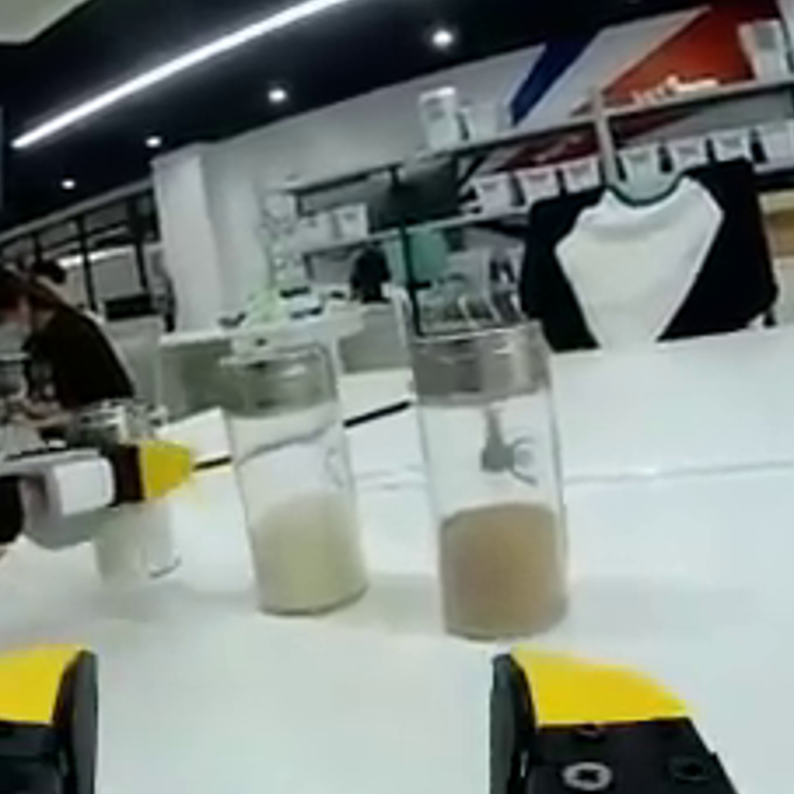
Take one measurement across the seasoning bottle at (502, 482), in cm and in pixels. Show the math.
True span ≈ 5.0 cm
Endpoints: (431, 492), (560, 475)
Span in the image = √((560 - 431)² + (492 - 475)²) = 130 px
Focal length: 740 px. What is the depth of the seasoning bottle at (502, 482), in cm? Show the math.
Distance = focal length · true span / span in the image = 740 · 5.0 / 130 = 28.5 cm
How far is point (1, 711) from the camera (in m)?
0.09
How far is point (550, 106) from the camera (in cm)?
514.4
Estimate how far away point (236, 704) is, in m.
0.25
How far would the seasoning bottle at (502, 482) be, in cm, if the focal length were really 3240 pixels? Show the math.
Distance = focal length · true span / span in the image = 3240 · 5.0 / 130 = 124.6 cm
